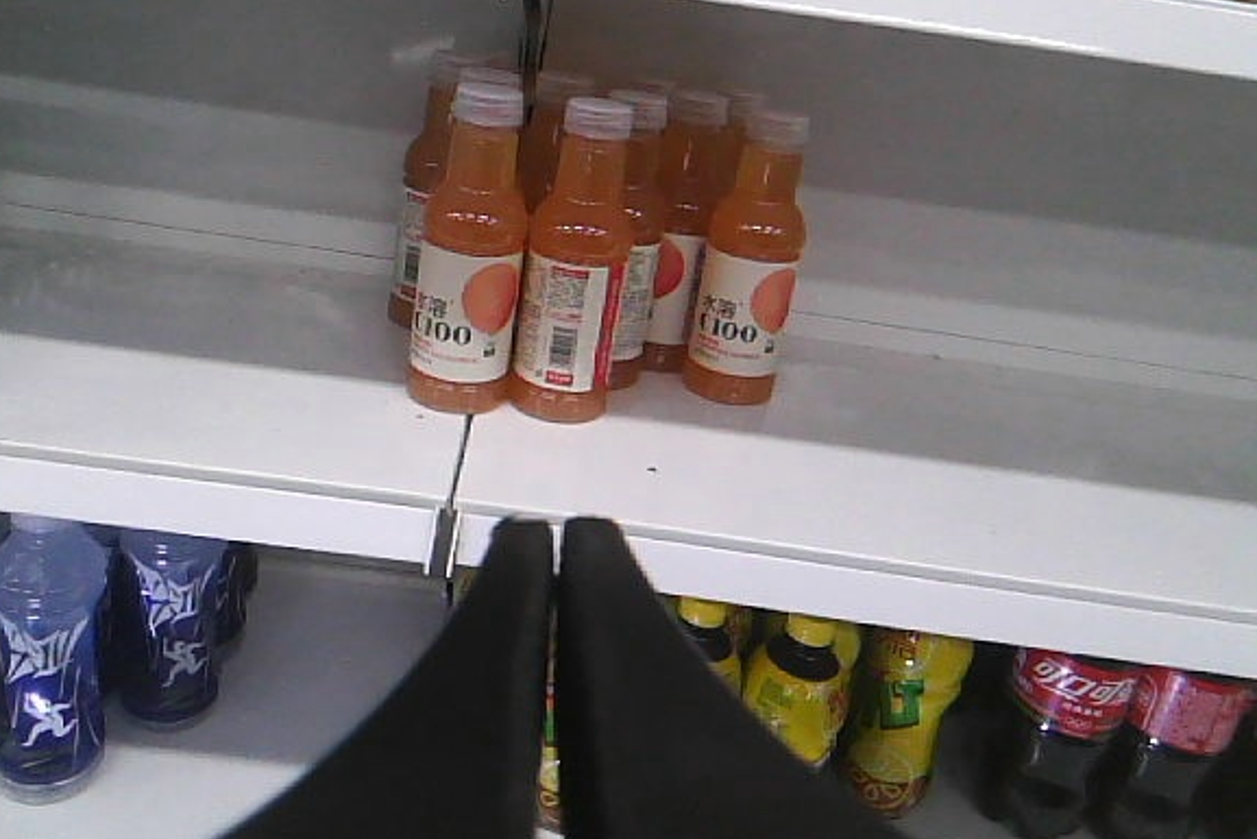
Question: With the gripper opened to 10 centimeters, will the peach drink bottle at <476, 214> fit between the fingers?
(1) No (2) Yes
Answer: 2

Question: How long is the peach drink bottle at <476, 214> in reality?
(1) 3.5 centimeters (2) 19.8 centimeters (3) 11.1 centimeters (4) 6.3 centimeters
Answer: 2

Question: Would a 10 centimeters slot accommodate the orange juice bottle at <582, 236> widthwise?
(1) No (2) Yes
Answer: 2

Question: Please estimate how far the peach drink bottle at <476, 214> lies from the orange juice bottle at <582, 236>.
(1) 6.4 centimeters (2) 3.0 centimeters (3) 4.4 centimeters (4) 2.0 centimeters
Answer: 1

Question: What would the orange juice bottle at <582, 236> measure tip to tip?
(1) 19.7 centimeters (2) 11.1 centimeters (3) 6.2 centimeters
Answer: 1

